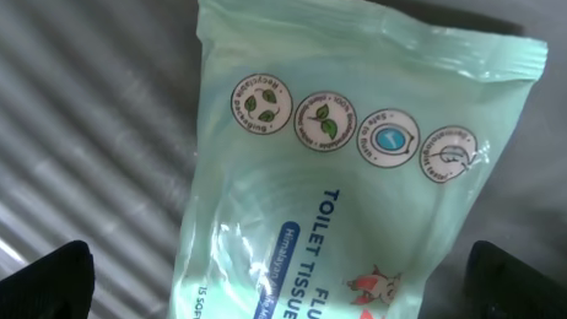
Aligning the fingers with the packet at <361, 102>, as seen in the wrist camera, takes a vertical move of 3.5 cm up.
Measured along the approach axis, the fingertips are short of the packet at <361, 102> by 1.5 cm.
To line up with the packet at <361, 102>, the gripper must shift right.
